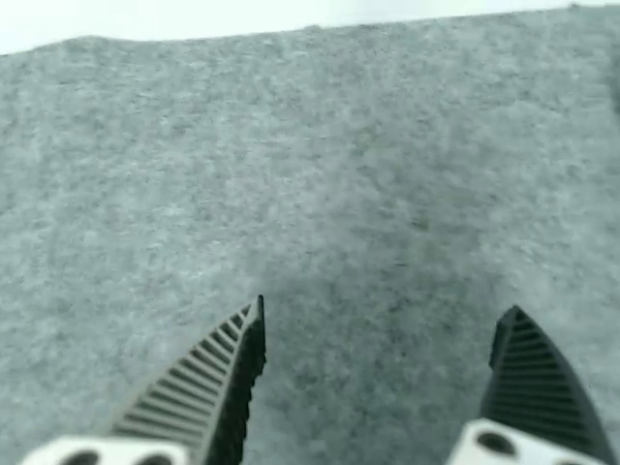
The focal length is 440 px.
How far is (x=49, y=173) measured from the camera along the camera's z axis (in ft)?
0.609

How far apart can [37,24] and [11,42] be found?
19 mm

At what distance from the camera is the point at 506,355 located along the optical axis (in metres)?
0.099

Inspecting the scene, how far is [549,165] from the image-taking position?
0.182 meters

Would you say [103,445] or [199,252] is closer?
[103,445]

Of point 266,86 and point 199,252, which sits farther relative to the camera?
point 266,86

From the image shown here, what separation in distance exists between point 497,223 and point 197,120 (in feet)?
0.440

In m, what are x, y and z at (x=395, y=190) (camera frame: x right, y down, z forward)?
(0.036, -0.018, 0.179)

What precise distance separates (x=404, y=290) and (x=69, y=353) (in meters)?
0.122

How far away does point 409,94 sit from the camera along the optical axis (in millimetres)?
199

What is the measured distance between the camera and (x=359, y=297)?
0.161 m

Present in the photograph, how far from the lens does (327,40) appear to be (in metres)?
0.214

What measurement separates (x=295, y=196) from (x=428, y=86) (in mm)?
82

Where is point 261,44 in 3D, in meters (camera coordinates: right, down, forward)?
(-0.023, -0.093, 0.214)

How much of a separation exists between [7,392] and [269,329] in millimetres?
92

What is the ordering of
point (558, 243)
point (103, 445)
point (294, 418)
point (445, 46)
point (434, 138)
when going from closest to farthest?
1. point (103, 445)
2. point (294, 418)
3. point (558, 243)
4. point (434, 138)
5. point (445, 46)

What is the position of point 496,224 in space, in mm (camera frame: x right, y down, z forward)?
(73, -4, 172)

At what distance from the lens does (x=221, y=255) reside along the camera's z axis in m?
0.169

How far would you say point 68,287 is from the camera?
16.4 centimetres

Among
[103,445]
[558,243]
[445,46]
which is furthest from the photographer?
[445,46]

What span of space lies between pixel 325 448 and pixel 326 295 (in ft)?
0.164

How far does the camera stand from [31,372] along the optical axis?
152 mm

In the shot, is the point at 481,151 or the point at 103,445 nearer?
the point at 103,445
